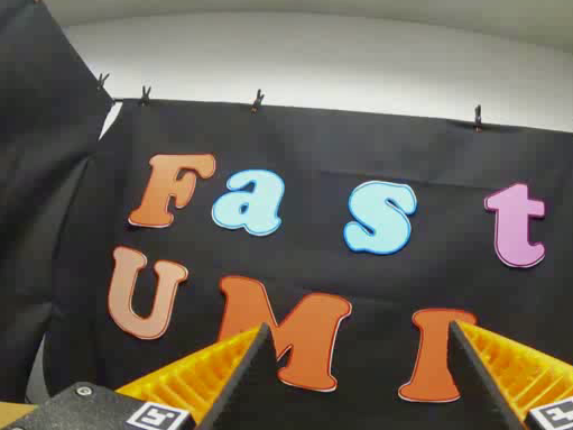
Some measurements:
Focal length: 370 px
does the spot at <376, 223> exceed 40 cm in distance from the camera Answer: Yes.
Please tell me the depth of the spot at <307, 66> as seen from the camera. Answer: Around 202.1 cm.
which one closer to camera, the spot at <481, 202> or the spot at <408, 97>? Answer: The spot at <481, 202>.
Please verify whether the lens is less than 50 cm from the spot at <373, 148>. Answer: No.
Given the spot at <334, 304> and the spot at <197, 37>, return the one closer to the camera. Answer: The spot at <334, 304>.
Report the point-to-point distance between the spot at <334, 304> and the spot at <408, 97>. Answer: Around 150.3 cm.
